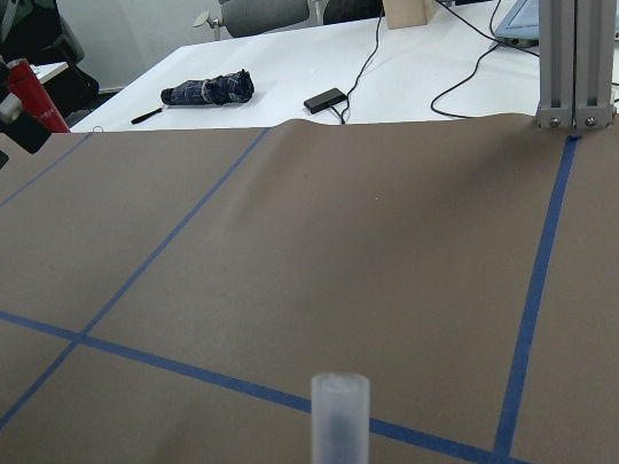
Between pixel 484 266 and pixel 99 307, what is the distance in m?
0.39

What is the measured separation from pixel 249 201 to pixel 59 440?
0.32 metres

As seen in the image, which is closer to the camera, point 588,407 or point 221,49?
point 588,407

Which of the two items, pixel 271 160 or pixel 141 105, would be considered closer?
pixel 271 160

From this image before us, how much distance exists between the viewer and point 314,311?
0.46 meters

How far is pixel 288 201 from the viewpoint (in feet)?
1.99

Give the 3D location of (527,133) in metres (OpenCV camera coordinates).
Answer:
(0.232, -0.105, 0.571)

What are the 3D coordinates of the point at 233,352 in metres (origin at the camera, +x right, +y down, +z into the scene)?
(-0.065, 0.103, 0.448)

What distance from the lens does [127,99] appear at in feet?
4.62

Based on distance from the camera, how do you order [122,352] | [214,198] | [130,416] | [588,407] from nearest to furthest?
[588,407] → [130,416] → [122,352] → [214,198]

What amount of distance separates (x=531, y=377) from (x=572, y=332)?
0.157 ft

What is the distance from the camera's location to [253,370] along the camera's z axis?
427 millimetres

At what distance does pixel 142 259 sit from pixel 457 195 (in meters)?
0.35

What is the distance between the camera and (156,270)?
574mm

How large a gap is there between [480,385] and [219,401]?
0.20 metres

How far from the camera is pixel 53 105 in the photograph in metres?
1.13

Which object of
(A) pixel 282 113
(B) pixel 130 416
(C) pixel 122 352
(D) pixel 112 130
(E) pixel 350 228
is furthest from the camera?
(D) pixel 112 130

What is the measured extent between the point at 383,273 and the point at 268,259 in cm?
12.4

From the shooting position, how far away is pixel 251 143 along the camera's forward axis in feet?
2.45

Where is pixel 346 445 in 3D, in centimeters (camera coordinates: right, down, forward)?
(0.9, 5.3, 13.1)

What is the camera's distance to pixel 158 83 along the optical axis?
1.44 meters

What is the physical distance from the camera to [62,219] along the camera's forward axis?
0.74 metres

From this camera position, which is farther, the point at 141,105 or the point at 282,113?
the point at 141,105
